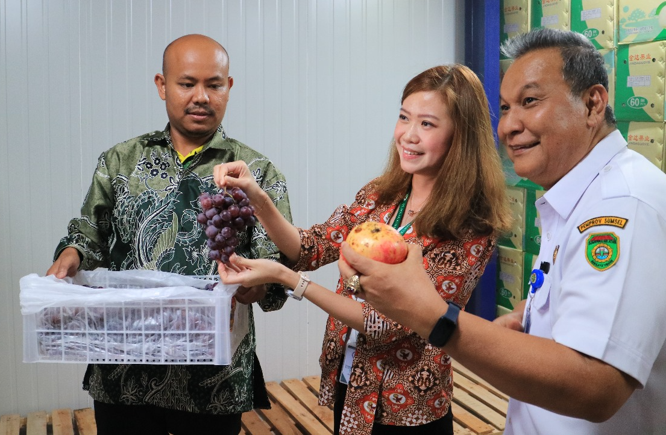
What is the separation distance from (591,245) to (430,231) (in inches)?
32.6

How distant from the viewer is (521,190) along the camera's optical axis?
421 cm

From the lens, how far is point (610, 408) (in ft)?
3.19

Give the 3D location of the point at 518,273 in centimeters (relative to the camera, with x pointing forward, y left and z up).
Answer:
(423, -123, -37)

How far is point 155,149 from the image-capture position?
2055 mm

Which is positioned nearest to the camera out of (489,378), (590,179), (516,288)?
(489,378)

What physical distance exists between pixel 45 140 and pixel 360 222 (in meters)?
2.24

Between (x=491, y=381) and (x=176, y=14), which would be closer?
(x=491, y=381)

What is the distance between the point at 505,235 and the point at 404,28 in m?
2.50

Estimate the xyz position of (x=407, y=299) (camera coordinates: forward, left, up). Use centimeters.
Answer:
(106, -12, -14)

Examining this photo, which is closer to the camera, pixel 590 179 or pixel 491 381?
pixel 491 381

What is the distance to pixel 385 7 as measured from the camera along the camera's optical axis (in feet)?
13.8

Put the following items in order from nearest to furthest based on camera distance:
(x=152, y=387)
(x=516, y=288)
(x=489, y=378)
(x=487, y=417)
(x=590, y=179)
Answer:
(x=489, y=378)
(x=590, y=179)
(x=152, y=387)
(x=487, y=417)
(x=516, y=288)

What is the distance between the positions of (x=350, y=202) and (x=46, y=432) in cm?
219

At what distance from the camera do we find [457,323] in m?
1.02

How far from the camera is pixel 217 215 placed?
163 centimetres

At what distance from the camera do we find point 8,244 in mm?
3480

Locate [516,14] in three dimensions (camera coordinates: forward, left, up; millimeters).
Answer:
(4203, -1212, 1341)

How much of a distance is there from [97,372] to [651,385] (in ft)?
5.06

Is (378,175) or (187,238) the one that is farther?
(378,175)

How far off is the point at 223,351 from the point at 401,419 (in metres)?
0.58

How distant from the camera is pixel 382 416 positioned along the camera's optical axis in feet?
6.07

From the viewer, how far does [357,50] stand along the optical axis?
13.6 feet
